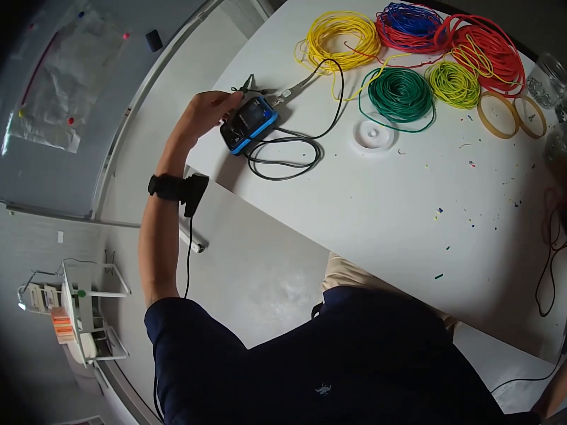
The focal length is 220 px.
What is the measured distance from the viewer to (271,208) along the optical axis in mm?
333

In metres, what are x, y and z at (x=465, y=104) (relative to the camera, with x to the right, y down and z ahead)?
(0.268, -0.165, 0.211)

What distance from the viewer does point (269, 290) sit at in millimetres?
1130

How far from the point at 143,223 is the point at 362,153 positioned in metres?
0.338

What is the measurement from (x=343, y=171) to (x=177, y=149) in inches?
9.58

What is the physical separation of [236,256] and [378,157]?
3.550 ft

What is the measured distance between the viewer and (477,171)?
8.42 inches

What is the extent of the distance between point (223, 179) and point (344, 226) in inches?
8.96

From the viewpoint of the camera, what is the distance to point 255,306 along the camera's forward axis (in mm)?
1151

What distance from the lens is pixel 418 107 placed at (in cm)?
24.0

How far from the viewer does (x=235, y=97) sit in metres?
0.334

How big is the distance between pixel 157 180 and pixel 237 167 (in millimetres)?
141

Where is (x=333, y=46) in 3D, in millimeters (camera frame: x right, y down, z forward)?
(89, -328, 330)

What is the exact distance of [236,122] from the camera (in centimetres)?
35.2

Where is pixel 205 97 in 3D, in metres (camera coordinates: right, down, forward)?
(-0.140, -0.198, 0.323)

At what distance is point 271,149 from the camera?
0.349m

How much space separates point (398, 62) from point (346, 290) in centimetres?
47.7

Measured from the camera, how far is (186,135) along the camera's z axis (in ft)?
0.943
